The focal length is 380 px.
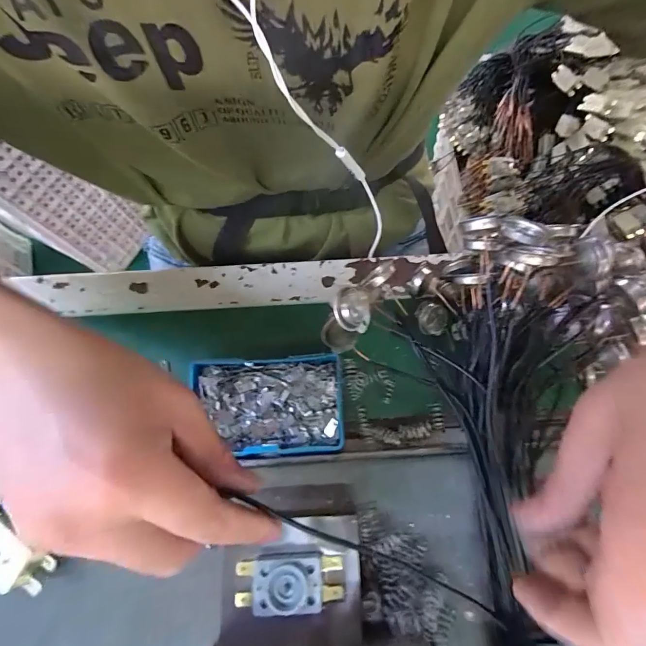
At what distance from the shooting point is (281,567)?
8.76 inches

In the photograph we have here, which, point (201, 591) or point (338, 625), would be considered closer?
point (338, 625)

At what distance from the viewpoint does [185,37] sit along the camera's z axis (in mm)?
199

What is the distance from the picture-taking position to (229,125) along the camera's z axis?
0.839 feet

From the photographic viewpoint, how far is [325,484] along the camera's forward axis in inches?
10.38

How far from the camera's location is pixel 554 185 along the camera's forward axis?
0.615m

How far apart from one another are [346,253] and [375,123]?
146 mm

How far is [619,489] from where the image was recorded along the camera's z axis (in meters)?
0.126

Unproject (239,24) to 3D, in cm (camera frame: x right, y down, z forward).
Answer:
(-4.1, -14.8, 19.0)

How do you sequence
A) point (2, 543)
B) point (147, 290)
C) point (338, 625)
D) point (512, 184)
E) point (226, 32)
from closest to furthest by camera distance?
point (226, 32) < point (338, 625) < point (2, 543) < point (147, 290) < point (512, 184)

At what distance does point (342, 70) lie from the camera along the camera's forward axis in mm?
209

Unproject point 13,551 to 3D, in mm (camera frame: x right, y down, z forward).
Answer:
(-181, 134, 247)

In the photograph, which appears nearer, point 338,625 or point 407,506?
point 338,625

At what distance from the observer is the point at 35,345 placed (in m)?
0.168

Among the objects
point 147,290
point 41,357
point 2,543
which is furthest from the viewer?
point 147,290

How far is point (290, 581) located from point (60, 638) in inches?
6.24

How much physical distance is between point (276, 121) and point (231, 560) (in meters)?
0.271

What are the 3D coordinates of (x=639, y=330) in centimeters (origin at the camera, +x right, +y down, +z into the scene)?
(20.2, 0.4, 23.0)

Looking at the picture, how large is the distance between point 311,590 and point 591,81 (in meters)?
0.817

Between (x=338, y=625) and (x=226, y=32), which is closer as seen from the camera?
(x=226, y=32)

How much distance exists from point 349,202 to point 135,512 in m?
0.288

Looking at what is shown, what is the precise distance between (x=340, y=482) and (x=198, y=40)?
0.273m

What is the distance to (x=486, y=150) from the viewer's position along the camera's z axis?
73.0 cm
